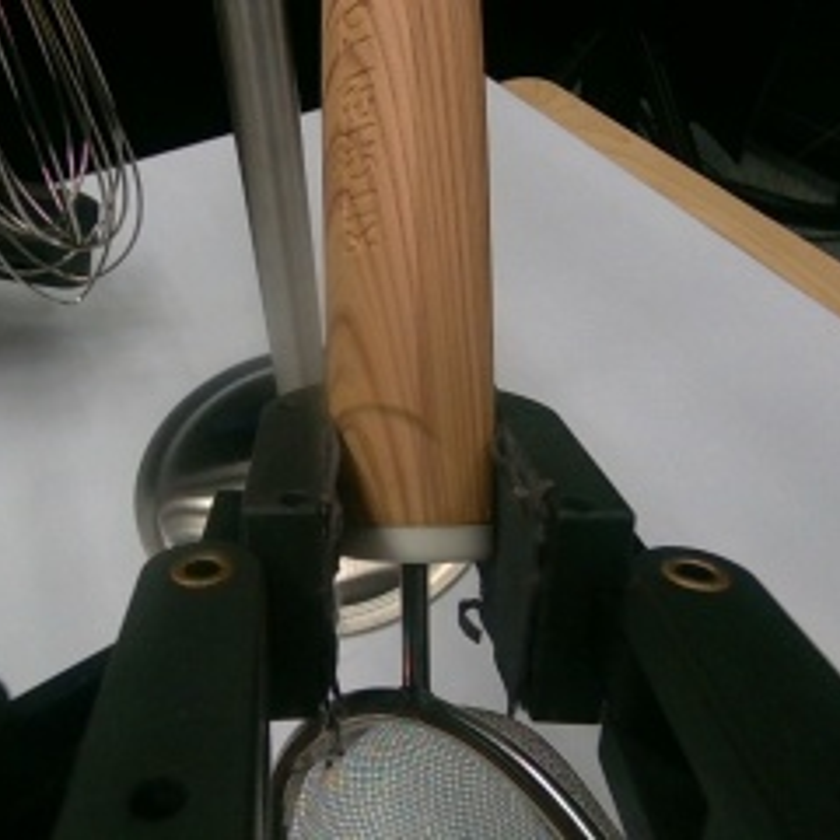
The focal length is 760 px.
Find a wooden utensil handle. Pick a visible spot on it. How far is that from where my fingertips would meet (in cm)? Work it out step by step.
Where the fingertips would meet: at (388, 463), depth ≈ 11.2 cm
Wooden utensil handle: at (407, 341), depth ≈ 9.5 cm
Ahead = object depth - fingertip depth = 9.5 - 11.2 = -1.7 cm
Right of the fingertips ≈ 0.1 cm
Down from the fingertips ≈ -1.6 cm
Distance = √(ahead² + right² + down²) = √((-1.7)² + 0.1² + (-1.6)²) = 2.3 cm
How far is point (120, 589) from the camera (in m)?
0.286
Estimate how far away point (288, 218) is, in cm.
21.8
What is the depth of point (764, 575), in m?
0.271
